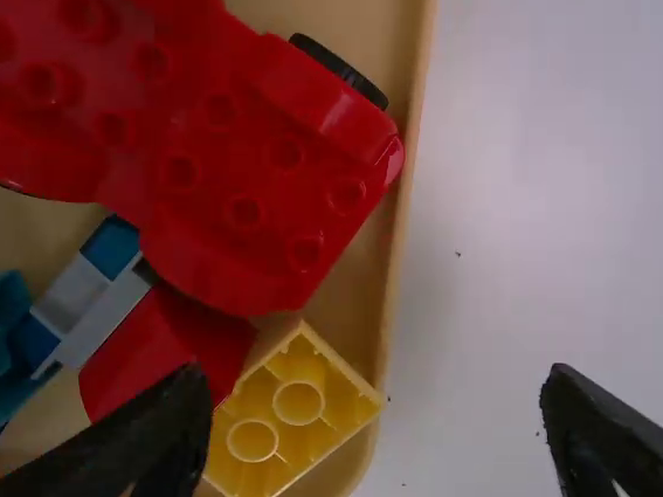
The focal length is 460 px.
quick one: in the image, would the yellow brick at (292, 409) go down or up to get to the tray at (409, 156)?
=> up
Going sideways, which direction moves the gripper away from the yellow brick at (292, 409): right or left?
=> right
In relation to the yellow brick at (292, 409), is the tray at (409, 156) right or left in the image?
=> right
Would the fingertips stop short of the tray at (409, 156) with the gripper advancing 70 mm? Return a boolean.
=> false
